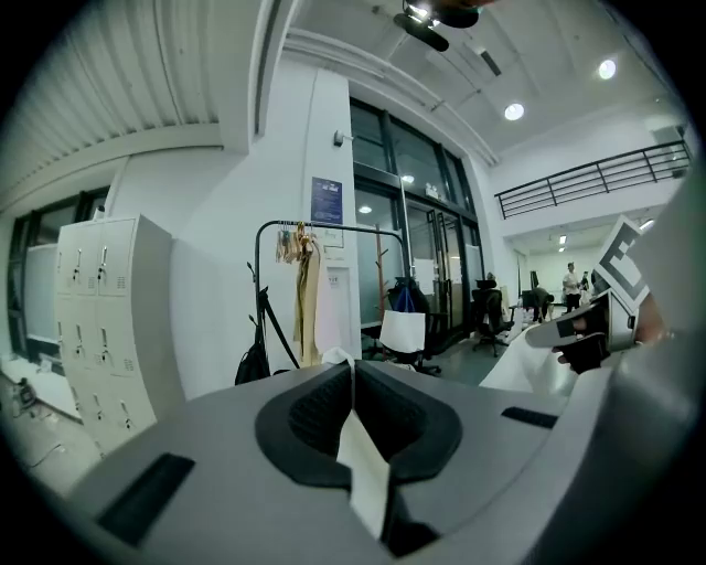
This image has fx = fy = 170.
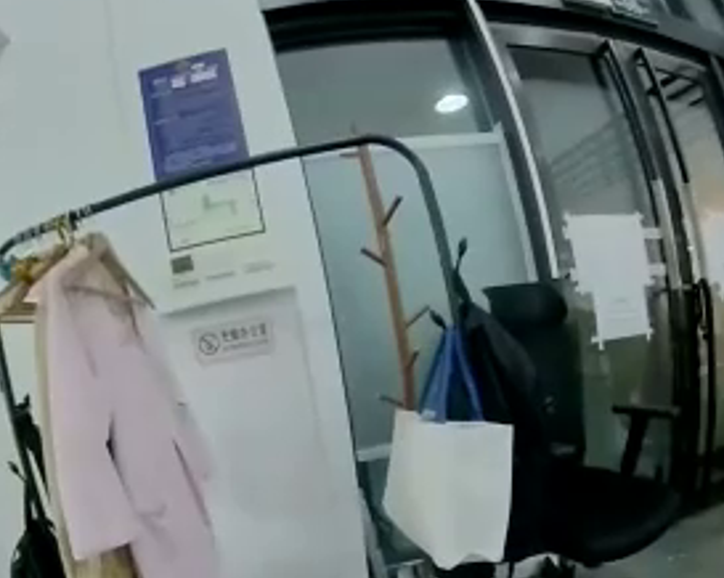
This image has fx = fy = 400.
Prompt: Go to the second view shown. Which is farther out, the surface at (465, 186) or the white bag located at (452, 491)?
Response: The surface at (465, 186) lies farther out.

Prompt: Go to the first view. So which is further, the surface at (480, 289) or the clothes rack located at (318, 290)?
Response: Probably the surface at (480, 289).

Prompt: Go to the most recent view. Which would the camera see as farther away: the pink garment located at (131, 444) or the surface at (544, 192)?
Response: The farther one is the surface at (544, 192).

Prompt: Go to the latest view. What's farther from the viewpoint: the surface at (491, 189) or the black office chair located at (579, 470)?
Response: That's the surface at (491, 189).

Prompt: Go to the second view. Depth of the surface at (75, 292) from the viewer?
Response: The depth is 0.62 m.

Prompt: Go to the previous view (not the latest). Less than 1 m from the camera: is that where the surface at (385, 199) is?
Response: Nope

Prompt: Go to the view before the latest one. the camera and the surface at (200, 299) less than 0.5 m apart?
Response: Nope

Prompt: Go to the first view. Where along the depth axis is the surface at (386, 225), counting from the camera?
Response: Its depth is about 2.35 m.

